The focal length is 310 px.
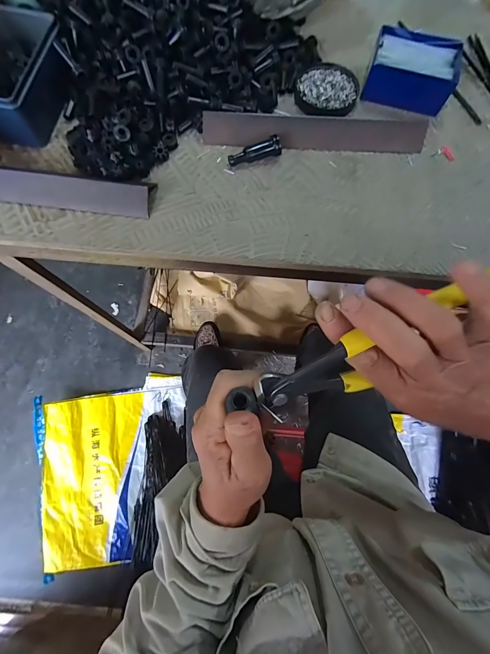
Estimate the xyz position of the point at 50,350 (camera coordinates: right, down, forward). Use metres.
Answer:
(-0.734, 0.089, 1.164)

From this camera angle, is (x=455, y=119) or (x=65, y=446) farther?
(x=65, y=446)

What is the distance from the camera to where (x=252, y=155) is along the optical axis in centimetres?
38.3

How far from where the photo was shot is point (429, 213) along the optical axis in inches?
15.31

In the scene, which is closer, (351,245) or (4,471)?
(351,245)

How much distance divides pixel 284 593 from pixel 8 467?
1.225 metres

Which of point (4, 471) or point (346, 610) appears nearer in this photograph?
point (346, 610)

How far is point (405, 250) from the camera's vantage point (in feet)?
1.207

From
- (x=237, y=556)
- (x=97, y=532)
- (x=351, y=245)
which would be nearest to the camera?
(x=237, y=556)

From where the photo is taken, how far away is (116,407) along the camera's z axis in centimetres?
108.8

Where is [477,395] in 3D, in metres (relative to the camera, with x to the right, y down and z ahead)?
(0.141, 0.042, 0.187)

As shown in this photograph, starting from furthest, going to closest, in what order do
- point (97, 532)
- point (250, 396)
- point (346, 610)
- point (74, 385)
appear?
1. point (74, 385)
2. point (97, 532)
3. point (346, 610)
4. point (250, 396)

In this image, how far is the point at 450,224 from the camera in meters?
0.382

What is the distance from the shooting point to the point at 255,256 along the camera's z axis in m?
0.360

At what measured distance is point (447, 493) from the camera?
999 millimetres

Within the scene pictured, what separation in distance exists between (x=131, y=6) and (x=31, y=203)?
0.275 metres

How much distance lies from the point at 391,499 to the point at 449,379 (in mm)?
350

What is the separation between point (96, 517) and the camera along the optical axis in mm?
1013

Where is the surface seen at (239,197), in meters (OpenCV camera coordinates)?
(-0.007, -0.160, 0.382)

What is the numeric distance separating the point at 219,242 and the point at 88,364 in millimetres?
984

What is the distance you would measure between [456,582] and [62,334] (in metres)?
1.300

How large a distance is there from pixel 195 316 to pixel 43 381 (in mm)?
623

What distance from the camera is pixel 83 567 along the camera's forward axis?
971 mm
